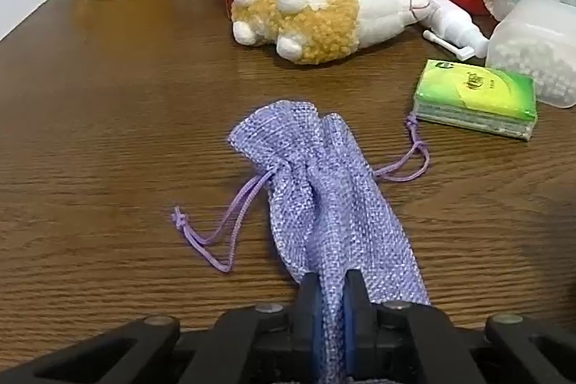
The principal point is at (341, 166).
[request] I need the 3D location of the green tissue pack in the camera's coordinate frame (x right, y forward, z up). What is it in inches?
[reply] (3.0, 10.3, 1.3)
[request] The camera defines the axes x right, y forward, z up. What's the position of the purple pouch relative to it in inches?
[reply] (0.0, 6.8, -0.6)
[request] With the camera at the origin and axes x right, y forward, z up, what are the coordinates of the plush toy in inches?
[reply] (0.0, 12.0, 3.5)
